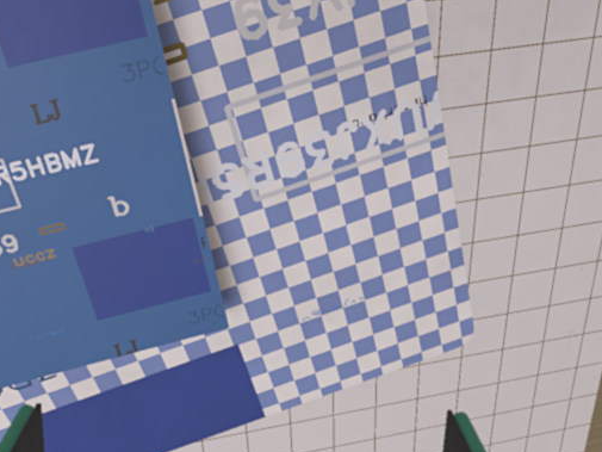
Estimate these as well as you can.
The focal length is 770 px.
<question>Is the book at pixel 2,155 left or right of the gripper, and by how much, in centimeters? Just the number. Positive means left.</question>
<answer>11.7</answer>
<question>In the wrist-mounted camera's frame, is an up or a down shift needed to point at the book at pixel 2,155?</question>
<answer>up</answer>
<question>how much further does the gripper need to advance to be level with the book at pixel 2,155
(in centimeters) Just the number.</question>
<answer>22.7</answer>
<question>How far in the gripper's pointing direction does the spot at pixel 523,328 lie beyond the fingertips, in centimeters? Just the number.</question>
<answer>34.3</answer>
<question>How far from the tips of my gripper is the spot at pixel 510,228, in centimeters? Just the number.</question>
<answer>36.2</answer>
